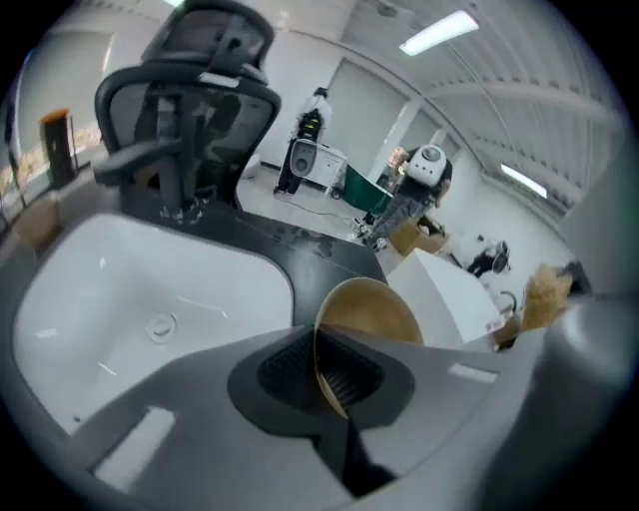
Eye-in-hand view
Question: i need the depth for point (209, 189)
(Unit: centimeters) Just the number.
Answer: 41.4

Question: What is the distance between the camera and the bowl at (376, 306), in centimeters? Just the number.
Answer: 14.6

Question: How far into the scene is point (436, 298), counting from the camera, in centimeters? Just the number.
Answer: 71.9

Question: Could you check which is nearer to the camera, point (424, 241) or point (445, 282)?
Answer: point (445, 282)

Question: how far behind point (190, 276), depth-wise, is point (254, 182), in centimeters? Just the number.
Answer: 193.1

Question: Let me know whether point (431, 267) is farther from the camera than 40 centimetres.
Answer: Yes.

